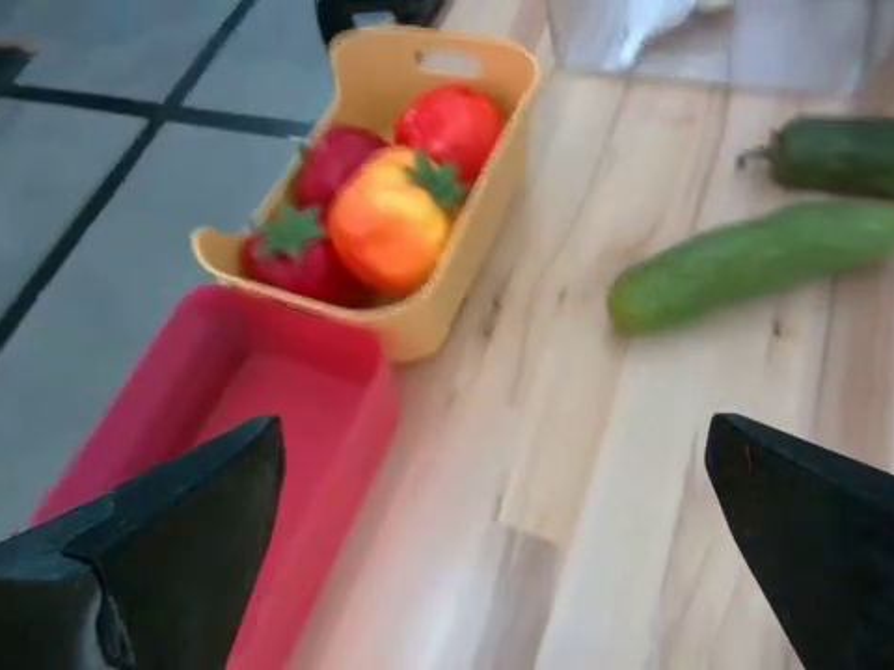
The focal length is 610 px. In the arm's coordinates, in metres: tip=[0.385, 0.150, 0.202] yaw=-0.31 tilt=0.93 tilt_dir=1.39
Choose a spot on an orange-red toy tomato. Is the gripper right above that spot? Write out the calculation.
Orange-red toy tomato: pixel (449, 127)
Going straight down, the gripper lands at: (540, 619)
Error right in the picture: about -0.029 m
Error up in the picture: about 0.258 m
Picture right, in the arm's axes = (cos(yaw), sin(yaw)) = (cos(-0.31), sin(-0.31)) = (0.952, -0.305)
Picture up, in the arm's axes = (-sin(yaw), cos(yaw)) = (0.305, 0.952)
Move = error right * picture right + error up * picture up = -0.029 * (0.952, -0.305) + 0.258 * (0.305, 0.952) = (0.051, 0.254) m
Goal = tip + move = (0.385, 0.150) + (0.051, 0.254) = (0.436, 0.404) m
Length of the move = sqrt(0.051^2 + 0.254^2) = 0.259 m
Lined up (within 0.02 m)? 0.259 >= 0.02, so no
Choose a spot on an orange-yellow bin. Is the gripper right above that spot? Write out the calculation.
Orange-yellow bin: pixel (380, 71)
Going straight down, the gripper lands at: (540, 619)
Error right in the picture: about -0.076 m
Error up in the picture: about 0.330 m
Picture right, in the arm's axes = (cos(yaw), sin(yaw)) = (cos(-0.31), sin(-0.31)) = (0.952, -0.305)
Picture up, in the arm's axes = (-sin(yaw), cos(yaw)) = (0.305, 0.952)
Move = error right * picture right + error up * picture up = -0.076 * (0.952, -0.305) + 0.330 * (0.305, 0.952) = (0.028, 0.337) m
Goal = tip + move = (0.385, 0.150) + (0.028, 0.337) = (0.413, 0.487) m
Length of the move = sqrt(0.028^2 + 0.337^2) = 0.338 m
Lined up (within 0.02 m)? 0.338 >= 0.02, so no
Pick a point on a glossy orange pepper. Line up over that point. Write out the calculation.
Glossy orange pepper: pixel (395, 203)
Going straight down, the gripper lands at: (540, 619)
Error right in the picture: about -0.053 m
Error up in the picture: about 0.175 m
Picture right, in the arm's axes = (cos(yaw), sin(yaw)) = (cos(-0.31), sin(-0.31)) = (0.952, -0.305)
Picture up, in the arm's axes = (-sin(yaw), cos(yaw)) = (0.305, 0.952)
Move = error right * picture right + error up * picture up = -0.053 * (0.952, -0.305) + 0.175 * (0.305, 0.952) = (0.003, 0.183) m
Goal = tip + move = (0.385, 0.150) + (0.003, 0.183) = (0.388, 0.333) m
Length of the move = sqrt(0.003^2 + 0.183^2) = 0.183 m
Lined up to begin with (within 0.02 m)? 0.183 >= 0.02, so no
